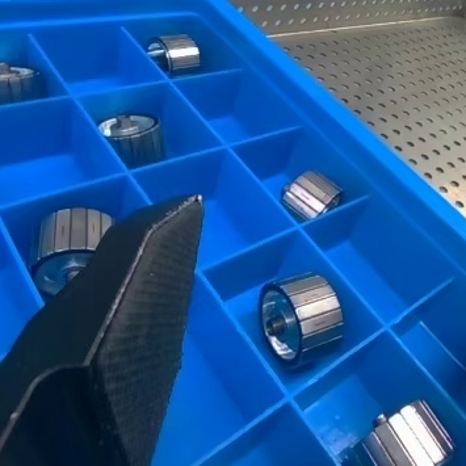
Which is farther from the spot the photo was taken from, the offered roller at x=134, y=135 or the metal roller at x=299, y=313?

the offered roller

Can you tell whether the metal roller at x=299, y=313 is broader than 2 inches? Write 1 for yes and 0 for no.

0

